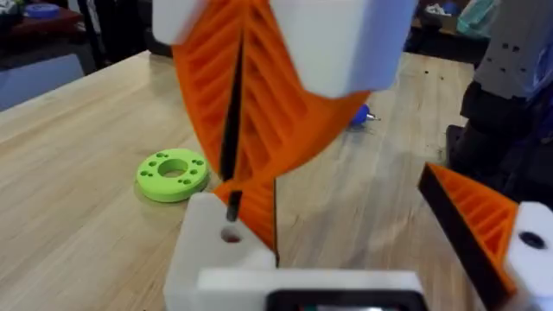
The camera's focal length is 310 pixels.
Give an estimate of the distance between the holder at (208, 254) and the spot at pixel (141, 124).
About 470 mm

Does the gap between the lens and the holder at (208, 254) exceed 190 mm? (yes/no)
No

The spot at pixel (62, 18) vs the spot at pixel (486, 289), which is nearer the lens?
The spot at pixel (486, 289)

